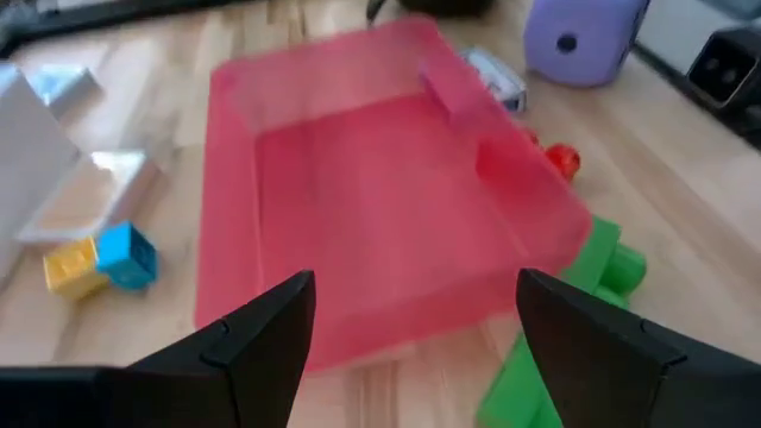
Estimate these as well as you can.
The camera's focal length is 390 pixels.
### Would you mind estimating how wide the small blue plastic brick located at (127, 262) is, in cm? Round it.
4 cm

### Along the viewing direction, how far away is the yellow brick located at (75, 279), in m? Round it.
0.25 m

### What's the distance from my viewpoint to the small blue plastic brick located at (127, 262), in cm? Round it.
24 cm

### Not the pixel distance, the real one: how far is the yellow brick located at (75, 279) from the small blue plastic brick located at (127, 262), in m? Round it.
0.04 m

